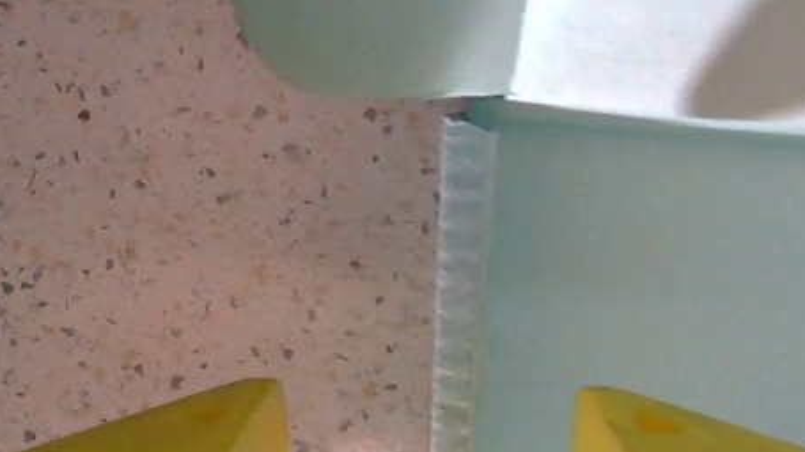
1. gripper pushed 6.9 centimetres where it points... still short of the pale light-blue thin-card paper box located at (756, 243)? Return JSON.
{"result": false}
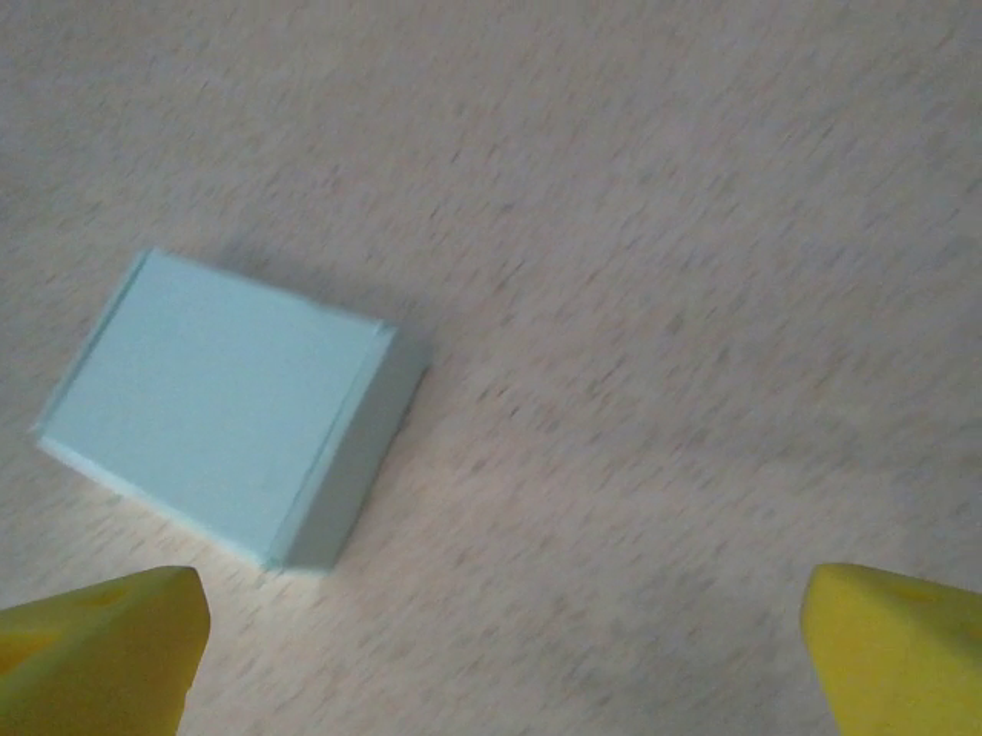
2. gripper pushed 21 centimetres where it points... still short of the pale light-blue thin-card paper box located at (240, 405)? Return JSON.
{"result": false}
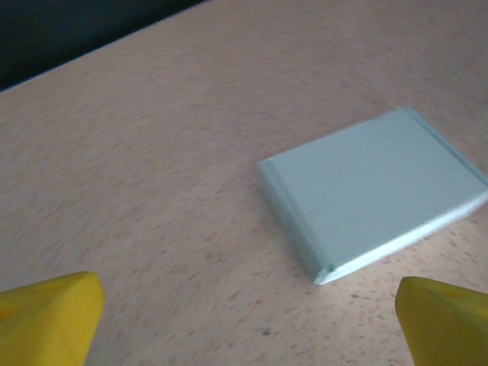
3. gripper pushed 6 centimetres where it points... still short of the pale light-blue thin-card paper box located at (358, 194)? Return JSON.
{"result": true}
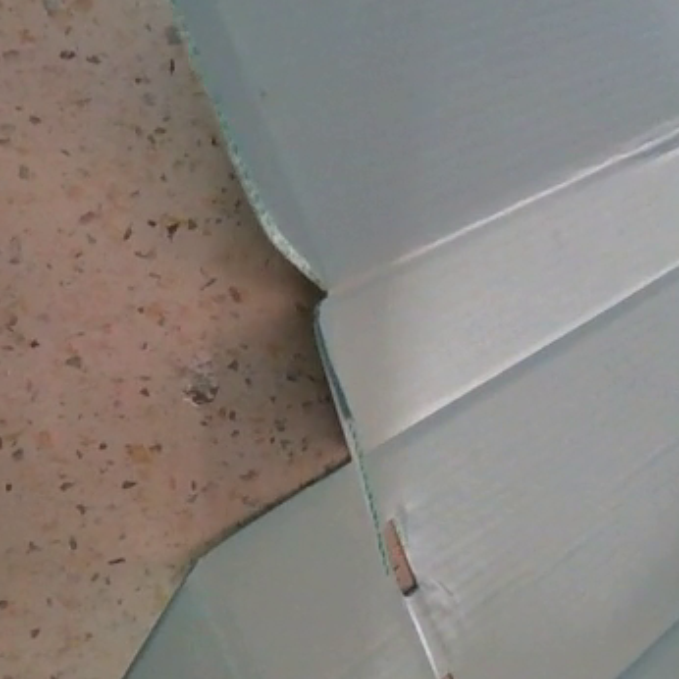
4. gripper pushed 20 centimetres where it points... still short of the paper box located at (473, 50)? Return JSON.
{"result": false}
